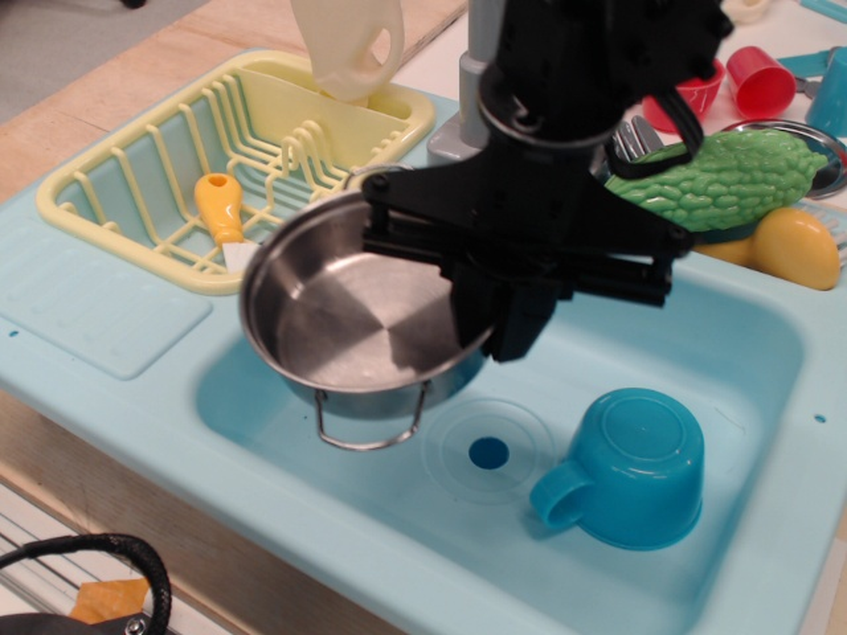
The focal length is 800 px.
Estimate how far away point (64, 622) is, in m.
0.263
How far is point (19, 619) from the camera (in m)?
0.264
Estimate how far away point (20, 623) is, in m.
0.263
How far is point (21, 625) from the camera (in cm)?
26.3
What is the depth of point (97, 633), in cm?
26.0
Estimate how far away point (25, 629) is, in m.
0.262
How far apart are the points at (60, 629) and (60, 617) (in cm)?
0.4
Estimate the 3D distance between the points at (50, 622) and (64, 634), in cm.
0.7
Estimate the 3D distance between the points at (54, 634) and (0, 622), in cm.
2.0
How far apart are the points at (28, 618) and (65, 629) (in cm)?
1.4
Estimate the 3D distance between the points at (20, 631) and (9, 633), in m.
0.003
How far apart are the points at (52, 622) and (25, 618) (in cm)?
0.9
